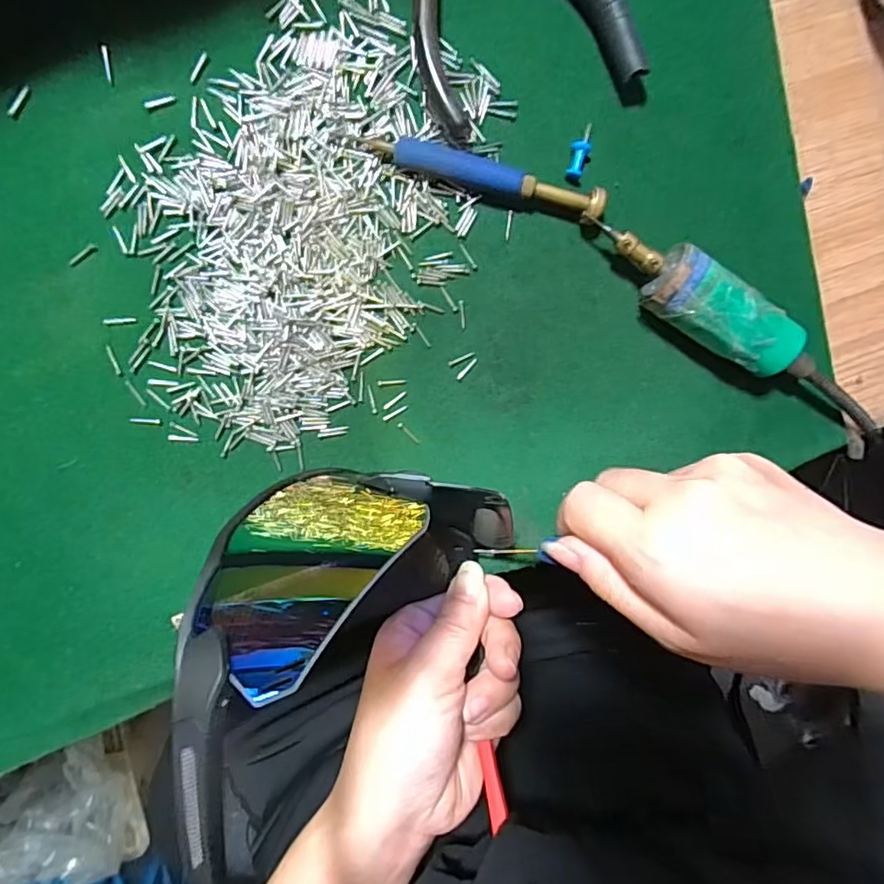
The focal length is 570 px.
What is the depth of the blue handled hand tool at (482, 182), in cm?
23.1
